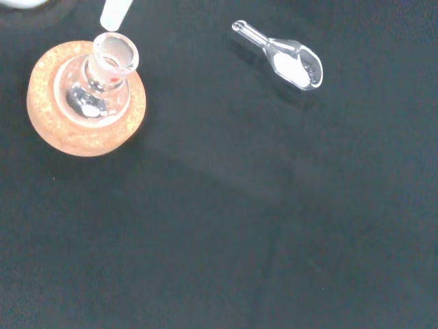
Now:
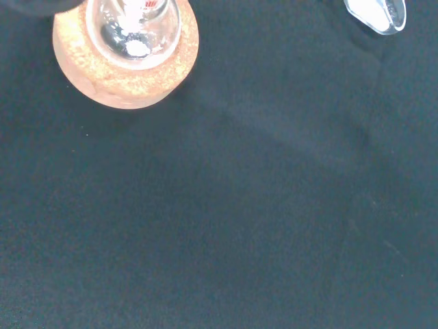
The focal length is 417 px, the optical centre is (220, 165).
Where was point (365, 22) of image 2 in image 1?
[289, 81]
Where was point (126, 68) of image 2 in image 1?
[86, 126]
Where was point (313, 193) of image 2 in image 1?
[246, 221]
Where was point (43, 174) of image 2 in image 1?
[17, 211]
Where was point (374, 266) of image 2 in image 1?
[299, 282]
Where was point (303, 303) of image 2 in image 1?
[237, 314]
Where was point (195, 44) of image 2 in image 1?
[143, 106]
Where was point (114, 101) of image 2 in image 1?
[76, 151]
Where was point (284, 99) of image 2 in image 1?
[221, 144]
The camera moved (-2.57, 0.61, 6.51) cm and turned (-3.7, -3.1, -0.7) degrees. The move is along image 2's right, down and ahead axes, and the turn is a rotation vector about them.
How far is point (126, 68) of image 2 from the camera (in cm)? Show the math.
Match in image 1: (86, 126)
Lens distortion: small
With the camera's turn undone = (86, 126) rotated by (3.7, 3.1, 0.7) degrees = (110, 98)
Shift in y = 98 - 68 = 30 px
Pixels from centre = 98 - 165 = -67 px
Depth = (focal length * move down - pixels from centre * move ahead) / shift = (417 * 0.61 - (-67) * 6.51) / 30 = (254.37 - (-436.17)) / 30 = 690.54 / 30 = 23.0 cm
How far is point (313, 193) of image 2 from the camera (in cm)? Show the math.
Match in image 1: (246, 221)
Lens distortion: small
With the camera's turn undone = (246, 221) rotated by (3.7, 3.1, 0.7) degrees = (268, 194)
Shift in x = 268 - 313 = -45 px
Pixels from centre = 268 - 220 = 48 px
Depth = (focal length * move right - pixels from centre * move ahead) / shift = (417 * (-2.57) - 48 * 6.51) / (-45) = (-1071.69 - 312.48) / (-45) = -1384.17 / (-45) = 30.8 cm
